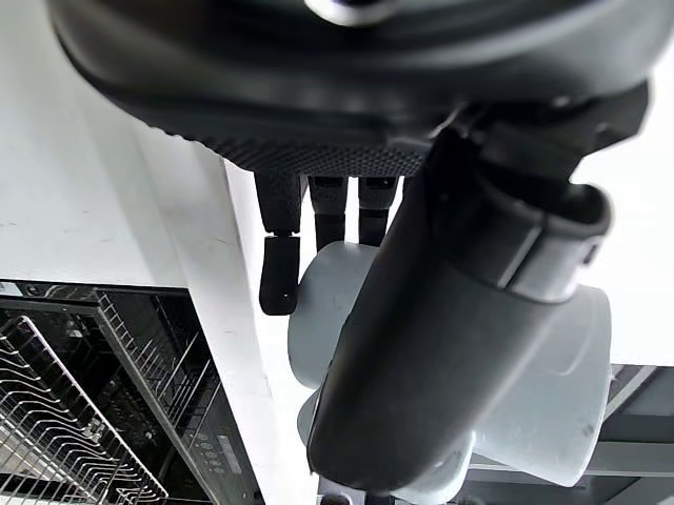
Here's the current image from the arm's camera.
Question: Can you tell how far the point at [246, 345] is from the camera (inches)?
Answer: About 9.2 inches.

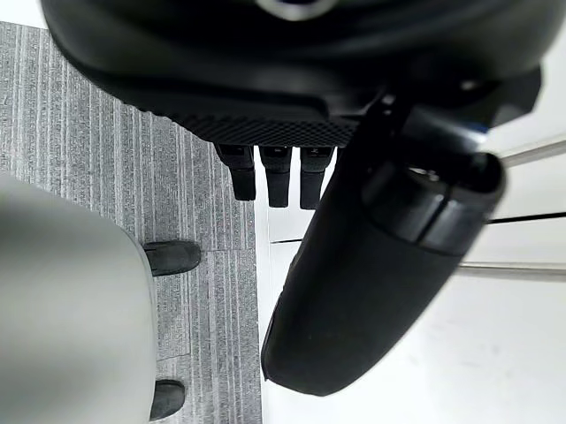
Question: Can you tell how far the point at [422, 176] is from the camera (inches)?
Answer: About 1.5 inches.

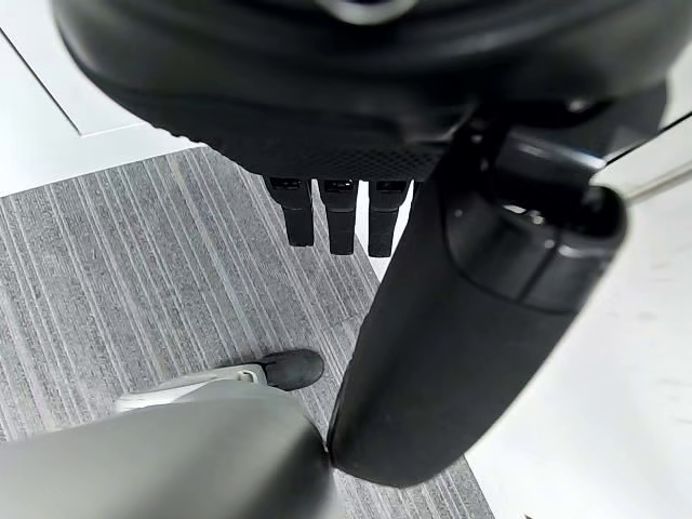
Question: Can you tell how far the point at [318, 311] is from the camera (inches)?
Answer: About 24.6 inches.

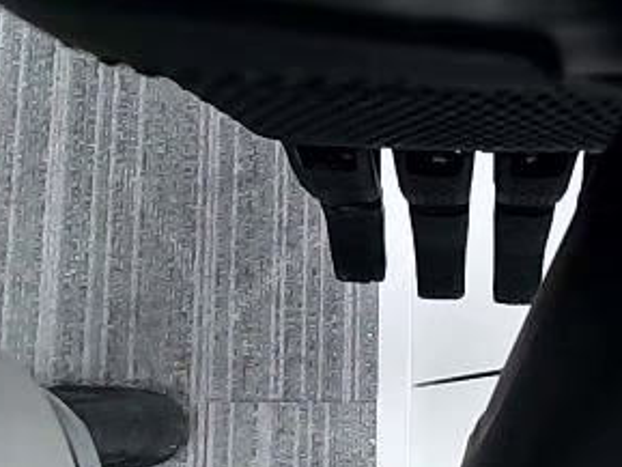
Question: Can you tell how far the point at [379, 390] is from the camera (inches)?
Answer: About 24.0 inches.

